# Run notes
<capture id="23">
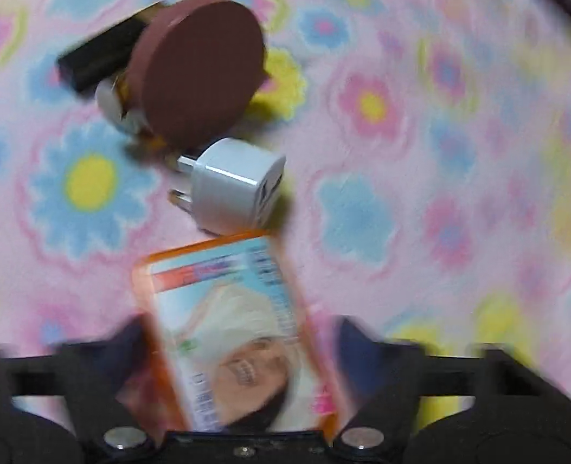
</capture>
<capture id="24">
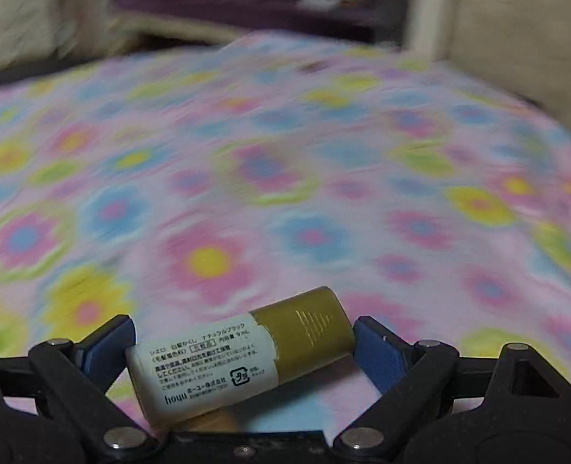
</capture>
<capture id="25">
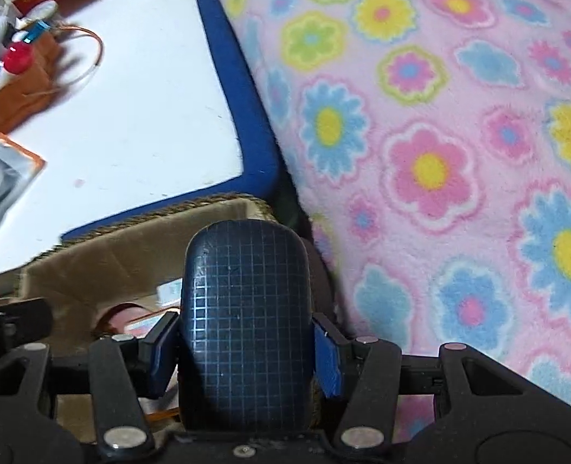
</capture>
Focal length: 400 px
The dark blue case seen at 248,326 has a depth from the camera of 12.2 cm.
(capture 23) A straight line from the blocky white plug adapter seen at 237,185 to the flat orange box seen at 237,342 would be 6.3 cm long.
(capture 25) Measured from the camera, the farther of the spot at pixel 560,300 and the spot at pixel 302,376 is the spot at pixel 560,300.
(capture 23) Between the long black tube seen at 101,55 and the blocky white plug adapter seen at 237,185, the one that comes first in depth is the blocky white plug adapter.
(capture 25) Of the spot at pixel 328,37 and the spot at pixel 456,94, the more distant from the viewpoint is the spot at pixel 328,37.
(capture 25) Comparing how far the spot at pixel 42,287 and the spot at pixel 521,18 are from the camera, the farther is the spot at pixel 42,287.
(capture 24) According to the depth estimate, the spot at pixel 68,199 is 24.5 cm from the camera.
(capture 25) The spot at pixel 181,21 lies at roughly 46.7 cm from the camera.
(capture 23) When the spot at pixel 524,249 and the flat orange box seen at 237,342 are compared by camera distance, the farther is the spot at pixel 524,249.
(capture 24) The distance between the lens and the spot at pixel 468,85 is 54.0 cm.
